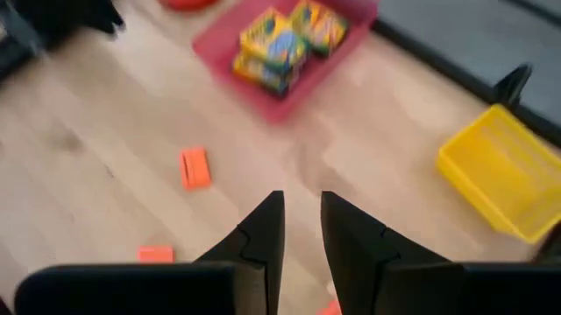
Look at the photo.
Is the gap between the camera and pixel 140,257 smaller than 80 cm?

yes

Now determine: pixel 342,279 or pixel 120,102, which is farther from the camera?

pixel 120,102

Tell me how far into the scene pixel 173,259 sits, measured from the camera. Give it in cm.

roughly 41.8 cm

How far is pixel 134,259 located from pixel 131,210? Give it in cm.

roughly 7.4 cm

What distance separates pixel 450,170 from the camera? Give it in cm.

roughly 39.7 cm

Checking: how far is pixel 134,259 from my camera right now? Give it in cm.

roughly 42.2 cm

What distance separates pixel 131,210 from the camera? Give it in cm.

roughly 44.3 cm

